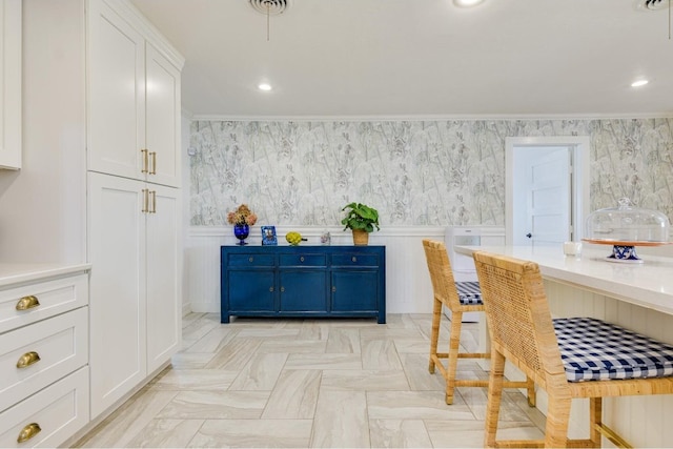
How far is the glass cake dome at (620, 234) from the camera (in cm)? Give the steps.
Edge pixels: (585, 229), (670, 229)
Actual span ≈ 38.4 cm
Span in pixels = 670 - 585 = 85 px
Focal length ≈ 350 px
Depth = focal length * actual span / span in pixels = 350 * 38.4 / 85 = 158.1 cm
